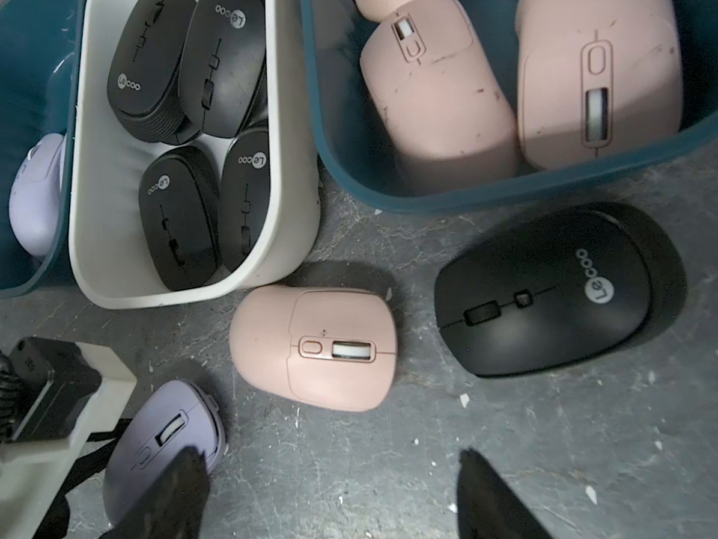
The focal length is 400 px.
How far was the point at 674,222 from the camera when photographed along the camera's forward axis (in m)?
0.182

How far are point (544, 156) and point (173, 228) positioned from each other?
219 millimetres

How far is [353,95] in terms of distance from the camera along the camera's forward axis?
8.14 inches

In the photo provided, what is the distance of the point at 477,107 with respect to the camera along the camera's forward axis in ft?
0.597

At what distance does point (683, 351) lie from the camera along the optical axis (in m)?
0.178

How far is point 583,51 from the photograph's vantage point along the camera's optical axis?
0.164 metres

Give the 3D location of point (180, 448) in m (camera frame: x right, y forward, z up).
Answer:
(-0.112, 0.253, -0.103)

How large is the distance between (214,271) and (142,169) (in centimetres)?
10.2

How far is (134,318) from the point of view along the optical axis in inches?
12.17

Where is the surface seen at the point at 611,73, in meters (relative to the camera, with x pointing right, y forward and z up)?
(0.100, 0.162, 0.073)

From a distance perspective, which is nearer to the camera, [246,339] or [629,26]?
[629,26]

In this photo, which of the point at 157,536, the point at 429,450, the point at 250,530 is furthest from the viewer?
the point at 250,530

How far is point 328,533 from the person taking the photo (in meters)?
0.233

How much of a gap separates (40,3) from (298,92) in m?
0.295

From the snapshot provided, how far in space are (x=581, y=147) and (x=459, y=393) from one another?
12.0 centimetres

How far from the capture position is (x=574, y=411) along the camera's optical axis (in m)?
0.191

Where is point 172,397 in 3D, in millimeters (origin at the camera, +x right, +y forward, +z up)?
(-122, 261, -76)

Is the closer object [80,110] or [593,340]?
[593,340]

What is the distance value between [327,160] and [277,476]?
178mm

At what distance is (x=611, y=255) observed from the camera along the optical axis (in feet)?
0.535

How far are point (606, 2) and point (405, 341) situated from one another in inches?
6.58

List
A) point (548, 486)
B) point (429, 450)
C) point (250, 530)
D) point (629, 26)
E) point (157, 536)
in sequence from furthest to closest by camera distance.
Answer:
point (250, 530)
point (429, 450)
point (548, 486)
point (629, 26)
point (157, 536)
